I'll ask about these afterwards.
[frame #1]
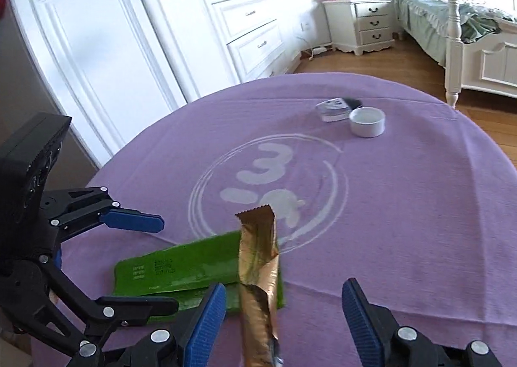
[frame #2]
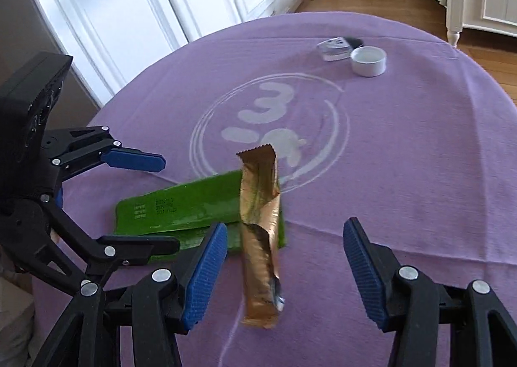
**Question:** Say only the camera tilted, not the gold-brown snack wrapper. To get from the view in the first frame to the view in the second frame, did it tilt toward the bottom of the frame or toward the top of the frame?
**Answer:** toward the bottom of the frame

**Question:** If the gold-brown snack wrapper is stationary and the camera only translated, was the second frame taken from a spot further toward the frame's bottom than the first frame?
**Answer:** yes

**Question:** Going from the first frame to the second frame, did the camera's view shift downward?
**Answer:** yes

